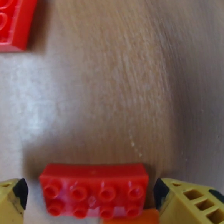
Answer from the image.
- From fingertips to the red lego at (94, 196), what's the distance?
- 0.7 centimeters
